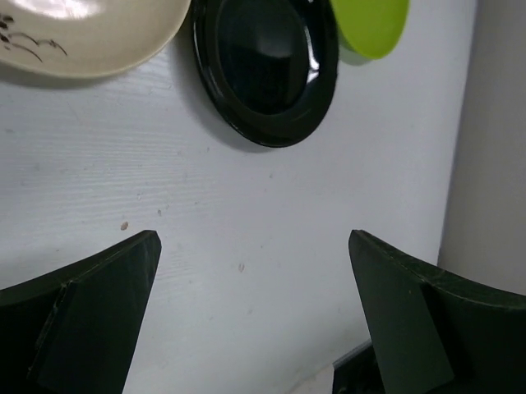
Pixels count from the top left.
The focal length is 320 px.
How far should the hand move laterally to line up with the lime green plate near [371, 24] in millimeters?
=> 118 millimetres right
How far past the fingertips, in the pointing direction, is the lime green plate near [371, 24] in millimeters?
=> 272 millimetres
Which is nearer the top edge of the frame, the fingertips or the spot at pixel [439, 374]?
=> the fingertips
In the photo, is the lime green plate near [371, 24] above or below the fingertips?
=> above
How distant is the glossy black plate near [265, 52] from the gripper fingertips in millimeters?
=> 164 millimetres
